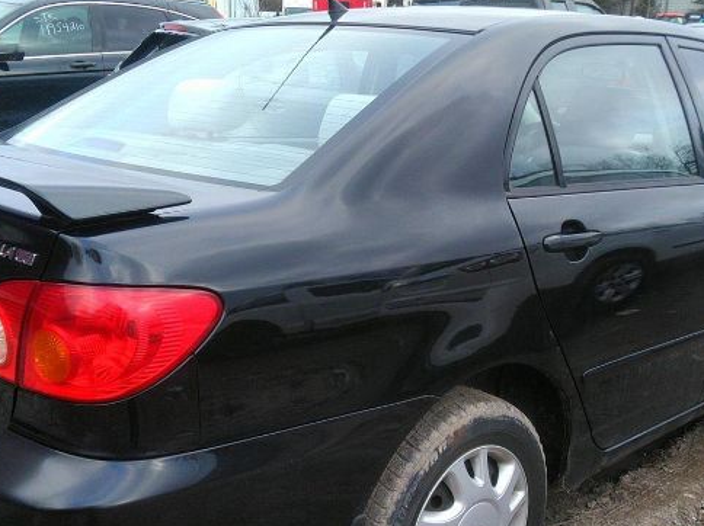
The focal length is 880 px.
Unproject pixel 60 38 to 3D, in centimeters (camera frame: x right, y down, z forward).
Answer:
(-256, -197, 796)

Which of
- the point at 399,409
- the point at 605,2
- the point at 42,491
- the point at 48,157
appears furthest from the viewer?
the point at 605,2

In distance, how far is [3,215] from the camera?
1.73 meters

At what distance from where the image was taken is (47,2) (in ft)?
26.1

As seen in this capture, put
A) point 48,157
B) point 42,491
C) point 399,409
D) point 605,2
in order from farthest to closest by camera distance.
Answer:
1. point 605,2
2. point 48,157
3. point 399,409
4. point 42,491

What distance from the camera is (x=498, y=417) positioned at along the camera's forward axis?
7.11 ft

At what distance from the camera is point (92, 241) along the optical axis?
1.65 m

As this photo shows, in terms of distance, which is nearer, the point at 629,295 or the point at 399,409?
the point at 399,409

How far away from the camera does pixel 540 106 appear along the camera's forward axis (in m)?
2.42

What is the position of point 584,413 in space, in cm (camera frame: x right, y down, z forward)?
(66, 43, 247)

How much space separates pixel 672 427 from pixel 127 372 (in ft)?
6.62

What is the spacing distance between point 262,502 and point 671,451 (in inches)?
87.3

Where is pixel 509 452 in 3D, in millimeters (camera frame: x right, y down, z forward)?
(407, 489, 2240)

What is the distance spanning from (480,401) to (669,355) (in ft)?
2.91

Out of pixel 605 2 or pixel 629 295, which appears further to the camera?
pixel 605 2

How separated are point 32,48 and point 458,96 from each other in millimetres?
6502

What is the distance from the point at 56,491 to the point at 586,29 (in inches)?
78.0

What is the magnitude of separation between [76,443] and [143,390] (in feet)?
0.54

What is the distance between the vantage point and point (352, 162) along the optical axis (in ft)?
6.62

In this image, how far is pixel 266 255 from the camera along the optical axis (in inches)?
69.9

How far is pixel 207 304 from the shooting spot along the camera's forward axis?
1.68 m

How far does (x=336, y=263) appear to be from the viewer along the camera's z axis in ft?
6.06

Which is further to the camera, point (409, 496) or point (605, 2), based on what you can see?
point (605, 2)
